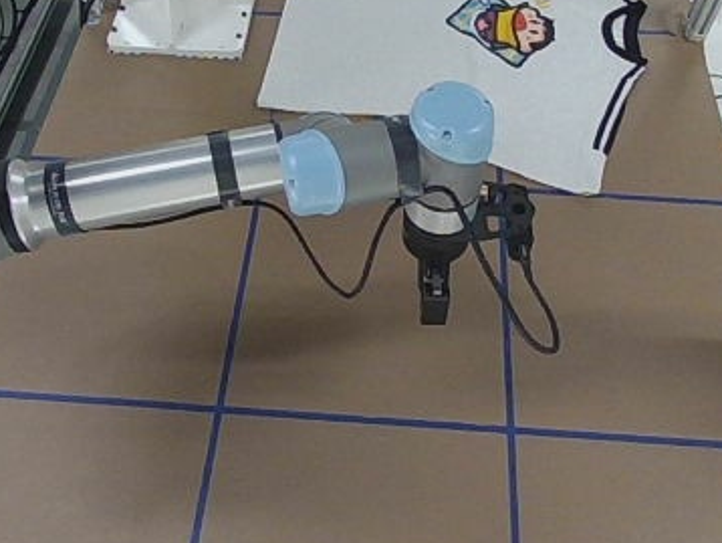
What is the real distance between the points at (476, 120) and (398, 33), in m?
0.85
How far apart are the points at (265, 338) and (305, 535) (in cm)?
27.8
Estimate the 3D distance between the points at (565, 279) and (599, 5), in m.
0.65
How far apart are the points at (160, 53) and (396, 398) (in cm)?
79.6
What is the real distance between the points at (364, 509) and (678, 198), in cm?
71.0
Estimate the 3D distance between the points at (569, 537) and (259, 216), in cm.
64.2
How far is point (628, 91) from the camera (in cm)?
136.0
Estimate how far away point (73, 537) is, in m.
0.93
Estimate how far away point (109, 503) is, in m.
0.95
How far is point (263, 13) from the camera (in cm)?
148.3
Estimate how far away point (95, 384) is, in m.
1.04
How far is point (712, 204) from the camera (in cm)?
121.8
